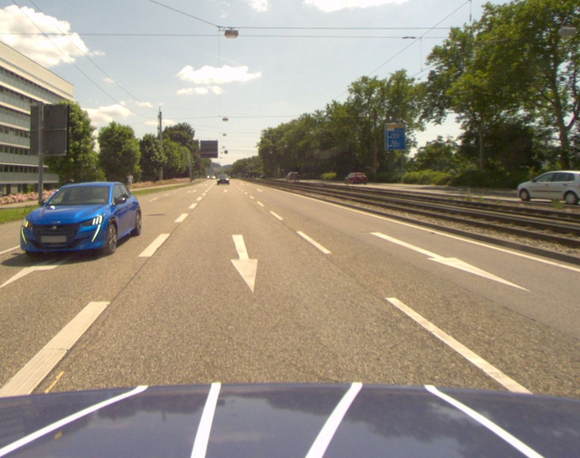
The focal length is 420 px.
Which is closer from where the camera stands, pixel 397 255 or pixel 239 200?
pixel 397 255

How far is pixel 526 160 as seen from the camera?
133 feet

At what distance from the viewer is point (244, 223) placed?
14.1m

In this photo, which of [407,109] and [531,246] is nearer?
[531,246]

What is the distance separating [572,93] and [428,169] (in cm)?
1863

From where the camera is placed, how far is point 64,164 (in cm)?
3141

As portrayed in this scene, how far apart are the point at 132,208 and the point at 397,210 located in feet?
36.5

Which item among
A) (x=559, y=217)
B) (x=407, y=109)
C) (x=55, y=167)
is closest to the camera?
(x=559, y=217)

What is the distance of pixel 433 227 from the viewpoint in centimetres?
1320

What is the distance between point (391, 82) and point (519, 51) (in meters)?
34.9

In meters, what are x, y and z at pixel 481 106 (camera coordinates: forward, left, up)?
(34.48, -14.40, 9.69)

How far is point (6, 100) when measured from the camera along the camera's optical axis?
62931mm

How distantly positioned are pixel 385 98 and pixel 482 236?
191 ft

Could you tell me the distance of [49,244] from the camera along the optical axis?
6820 millimetres

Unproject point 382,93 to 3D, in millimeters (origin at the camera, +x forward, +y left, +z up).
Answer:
(66463, -13817, 21383)

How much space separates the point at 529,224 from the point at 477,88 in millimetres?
25432

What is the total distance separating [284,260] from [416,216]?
29.7 feet

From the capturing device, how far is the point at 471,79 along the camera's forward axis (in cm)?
3234

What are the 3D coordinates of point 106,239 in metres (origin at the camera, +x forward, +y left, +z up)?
(7.53, 3.53, -0.22)

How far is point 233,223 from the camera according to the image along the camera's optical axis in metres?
14.1

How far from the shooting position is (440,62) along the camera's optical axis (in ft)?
146

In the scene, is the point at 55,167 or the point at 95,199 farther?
the point at 55,167

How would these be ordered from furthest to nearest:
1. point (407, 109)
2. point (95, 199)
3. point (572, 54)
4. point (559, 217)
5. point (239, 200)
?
point (407, 109) → point (572, 54) → point (239, 200) → point (559, 217) → point (95, 199)
